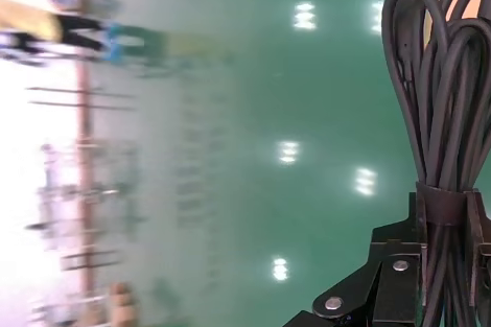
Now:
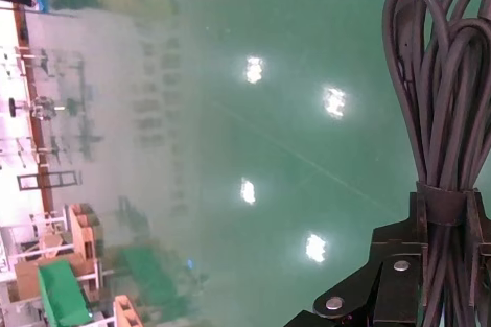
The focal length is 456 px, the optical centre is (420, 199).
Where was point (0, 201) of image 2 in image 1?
[44, 280]
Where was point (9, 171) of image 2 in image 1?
[57, 252]
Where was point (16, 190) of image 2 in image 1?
[60, 270]
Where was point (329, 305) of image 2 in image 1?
on the gripper
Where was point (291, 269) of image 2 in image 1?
out of view
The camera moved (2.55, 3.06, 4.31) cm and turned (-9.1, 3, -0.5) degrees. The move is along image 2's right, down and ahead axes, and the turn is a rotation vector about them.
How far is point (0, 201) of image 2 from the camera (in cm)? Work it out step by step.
In image 1: (44, 280)
Lens distortion: too large to triangulate
Depth ≈ 317.4 cm
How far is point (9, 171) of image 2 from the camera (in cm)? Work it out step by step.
In image 1: (57, 252)
Lens distortion: too large to triangulate
Depth ≈ 316.8 cm
